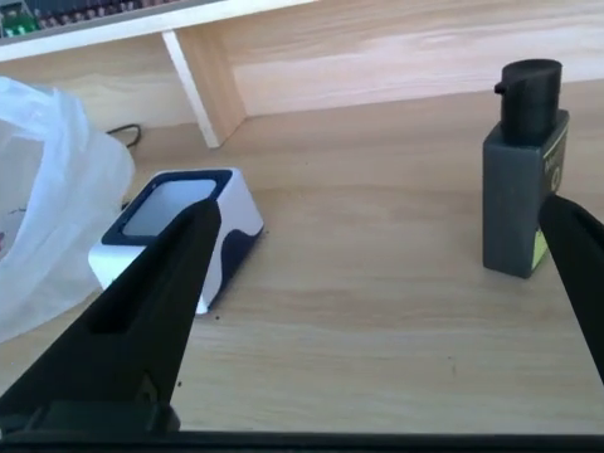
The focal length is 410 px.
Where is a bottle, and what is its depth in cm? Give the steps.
Pixel: (524, 170)
Edges: (508, 273), (535, 59)
Size in pixels = sqrt((535 - 508)^2 + (273 - 59)^2) = 216 px
True size ≈ 13.2 cm
Distance from the camera = focal length * true size / size in pixels = 410 * 13.2 / 216 = 25.1 cm
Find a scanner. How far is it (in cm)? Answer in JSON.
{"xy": [178, 239], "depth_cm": 9.9}
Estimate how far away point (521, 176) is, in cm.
23.4
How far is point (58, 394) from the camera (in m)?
0.062
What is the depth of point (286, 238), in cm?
34.8
